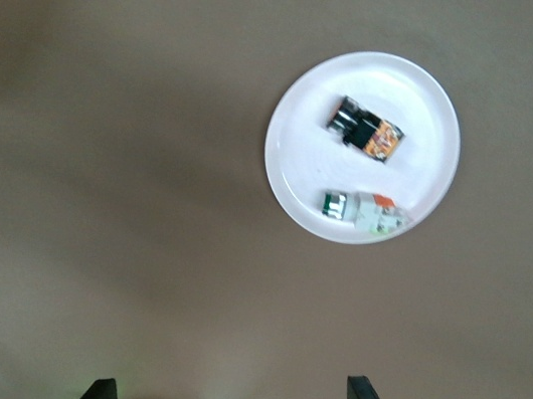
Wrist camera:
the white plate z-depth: 0.398 metres
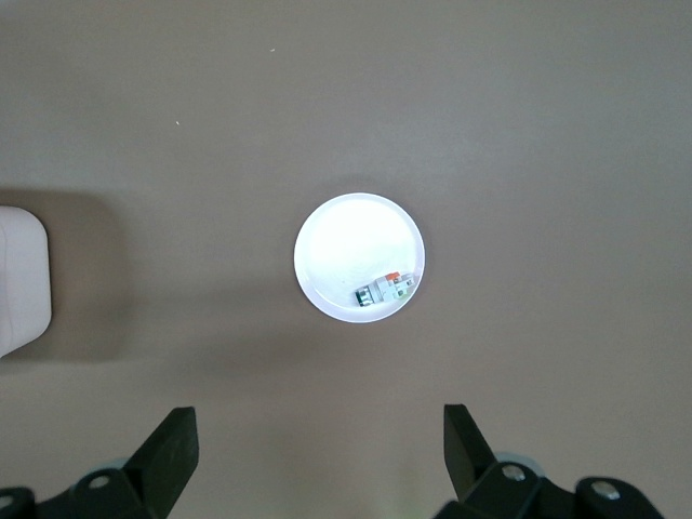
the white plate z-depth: 0.597 metres
